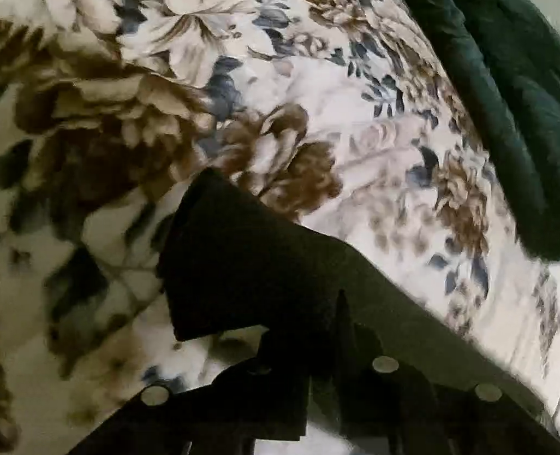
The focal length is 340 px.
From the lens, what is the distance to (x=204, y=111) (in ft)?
0.766

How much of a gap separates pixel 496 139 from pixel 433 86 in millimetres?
161

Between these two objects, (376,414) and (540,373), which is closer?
(376,414)

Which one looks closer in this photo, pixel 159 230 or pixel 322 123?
pixel 159 230

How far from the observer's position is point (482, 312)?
1.114 ft

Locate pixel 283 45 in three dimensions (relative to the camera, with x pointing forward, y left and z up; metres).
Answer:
(0.301, 0.000, 0.181)

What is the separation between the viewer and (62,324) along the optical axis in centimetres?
14.9

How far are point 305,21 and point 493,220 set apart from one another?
1.257 ft

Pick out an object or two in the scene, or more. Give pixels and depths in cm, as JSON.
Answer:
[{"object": "bedspread", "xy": [148, 59], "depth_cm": 22.2}, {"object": "dark green quilted blanket", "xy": [503, 75], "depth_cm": 49.4}]

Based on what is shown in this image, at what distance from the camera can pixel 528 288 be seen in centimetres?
43.6

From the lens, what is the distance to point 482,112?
0.503m

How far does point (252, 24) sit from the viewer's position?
0.957 feet

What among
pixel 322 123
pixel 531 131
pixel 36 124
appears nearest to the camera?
pixel 36 124

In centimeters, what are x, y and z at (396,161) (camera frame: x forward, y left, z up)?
(33.1, -12.1, 6.9)

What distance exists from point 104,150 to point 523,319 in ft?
1.830

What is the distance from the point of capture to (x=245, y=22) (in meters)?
0.288

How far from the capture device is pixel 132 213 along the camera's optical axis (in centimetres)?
18.8
